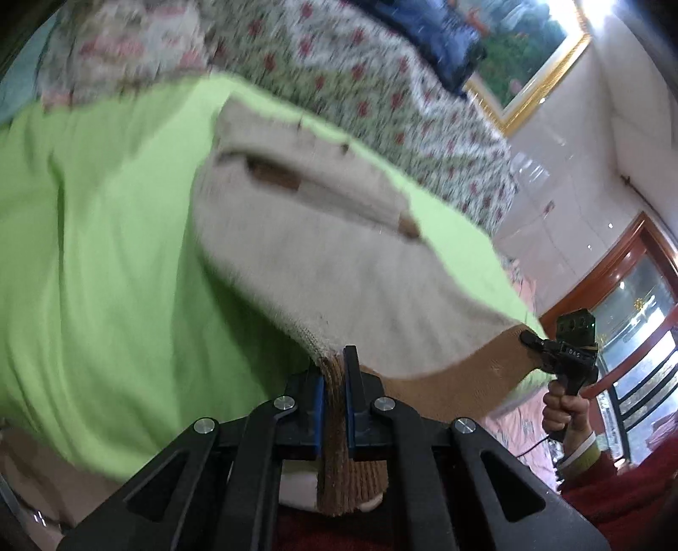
**Question:** Camera-to-point at (407, 164) range? No need to be exact.
**Answer:** 31 in

**Question:** Give me the range from the camera to the point at (232, 109). No need to be exact.
**Answer:** 14 in

**Question:** camera to the point at (265, 218) distance pls
No need to be exact.
**Answer:** 11 in

**Question:** what is distance of the point at (273, 270) to the camera
No need to be exact.
**Answer:** 10 in

